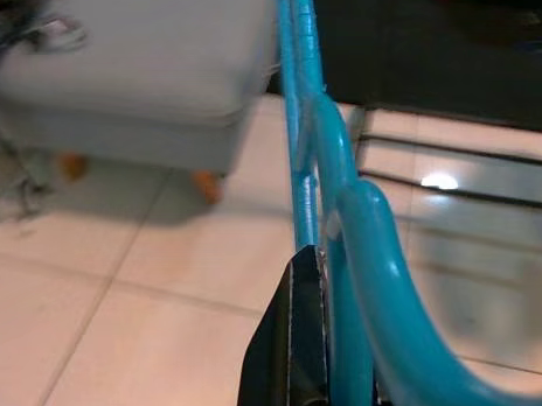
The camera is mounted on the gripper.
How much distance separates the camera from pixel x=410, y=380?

~62 millimetres

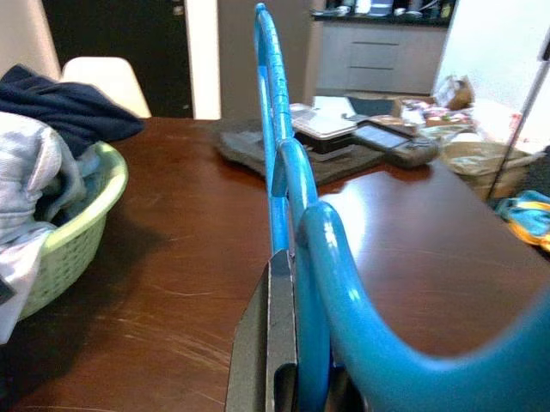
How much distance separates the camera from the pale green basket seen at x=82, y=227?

~250 millimetres

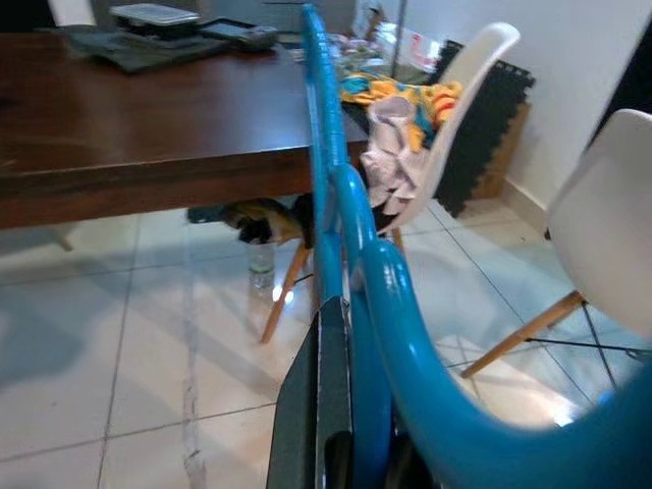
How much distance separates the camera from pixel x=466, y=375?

~1083 millimetres

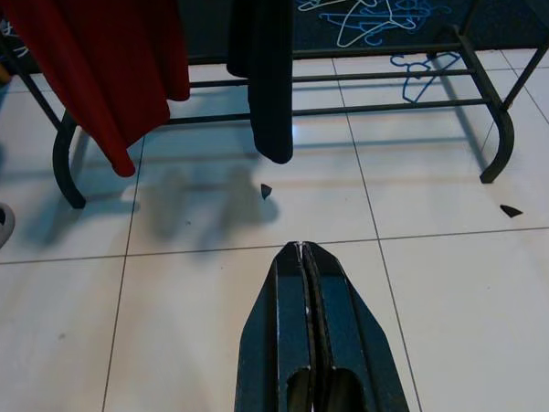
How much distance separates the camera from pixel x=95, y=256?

~847 millimetres

